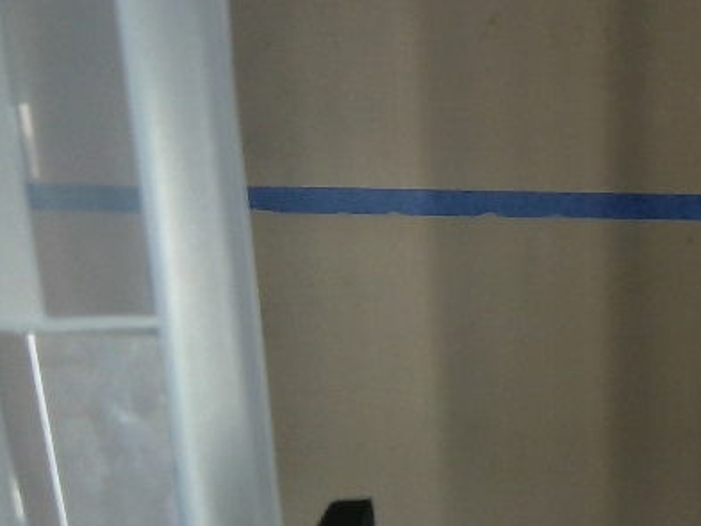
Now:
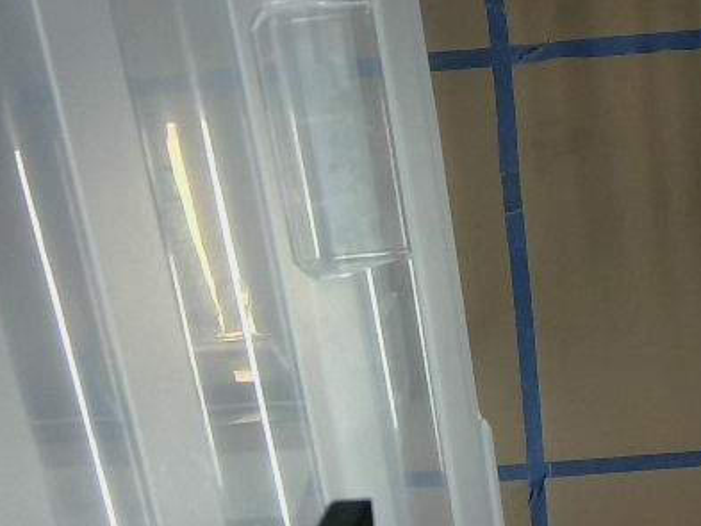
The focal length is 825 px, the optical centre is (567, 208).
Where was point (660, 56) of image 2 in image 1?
[388, 219]
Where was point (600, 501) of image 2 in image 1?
out of view
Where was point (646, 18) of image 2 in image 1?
[369, 167]
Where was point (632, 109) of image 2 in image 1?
[346, 286]
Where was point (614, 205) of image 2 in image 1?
[319, 409]
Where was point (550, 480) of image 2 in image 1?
out of view
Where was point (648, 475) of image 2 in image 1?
out of view
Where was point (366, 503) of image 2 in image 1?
on the gripper
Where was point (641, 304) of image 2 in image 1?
out of view
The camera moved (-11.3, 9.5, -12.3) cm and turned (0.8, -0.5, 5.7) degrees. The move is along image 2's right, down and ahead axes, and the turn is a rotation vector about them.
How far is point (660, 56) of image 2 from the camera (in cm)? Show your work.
In image 1: (388, 219)
Lens distortion: small
Without the rotation = (388, 219) rotated by (-0.8, 0.5, -5.7) degrees = (398, 248)
Shift in x = 398 − 660 = -262 px
Pixels from centre = 398 − 567 = -169 px
Depth = (focal length × move right − pixels from centre × move ahead) ÷ shift = (825 × (-11.3) − (-169) × (-12.3)) ÷ (-262) = (-9322.5 − 2078.7) ÷ (-262) = -11401.2 ÷ (-262) = 43.5 cm
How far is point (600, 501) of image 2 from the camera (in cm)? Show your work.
In image 1: out of view, so can't triangulate
Estimated depth ≈ 48.8 cm
